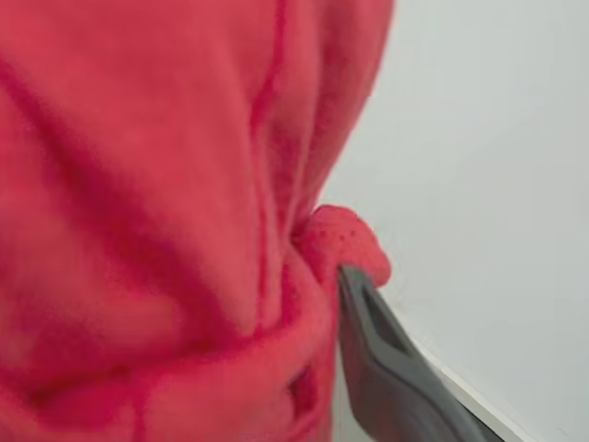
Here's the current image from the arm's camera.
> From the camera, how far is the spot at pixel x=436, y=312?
0.708 metres
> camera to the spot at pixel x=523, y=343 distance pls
0.679 metres
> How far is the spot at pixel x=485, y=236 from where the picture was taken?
0.707 metres
